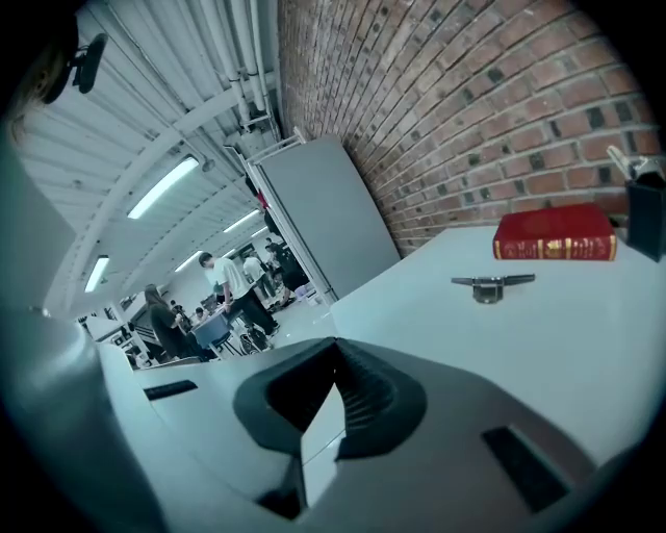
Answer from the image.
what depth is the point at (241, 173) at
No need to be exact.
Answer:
2.7 metres
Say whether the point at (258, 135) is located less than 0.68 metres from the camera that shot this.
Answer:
nope
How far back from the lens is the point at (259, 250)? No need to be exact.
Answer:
3.7 metres
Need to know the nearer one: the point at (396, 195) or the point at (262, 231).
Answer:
the point at (396, 195)
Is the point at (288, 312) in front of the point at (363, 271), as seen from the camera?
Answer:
nope
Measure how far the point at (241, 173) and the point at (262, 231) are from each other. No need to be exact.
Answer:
1.4 metres
